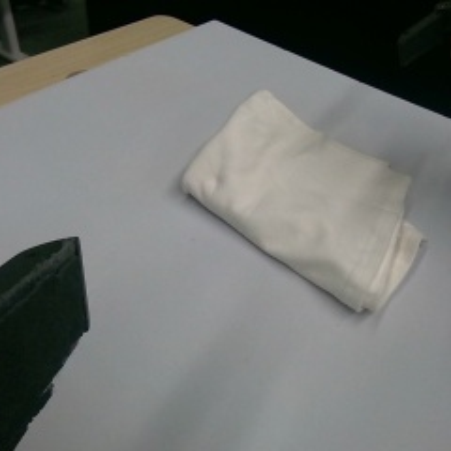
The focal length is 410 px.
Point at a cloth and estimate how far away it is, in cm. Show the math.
Position in the image: (307, 194)
Endpoints: (217, 135), (410, 262)
Size in the image = sqrt((410 - 217)^2 + (262 - 135)^2) = 231 px
Actual size ≈ 19.2 cm
Depth = focal length * actual size / size in the image = 410 * 19.2 / 231 = 34.1 cm
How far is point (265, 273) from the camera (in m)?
0.312
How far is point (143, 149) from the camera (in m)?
0.389
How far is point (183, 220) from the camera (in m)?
0.334
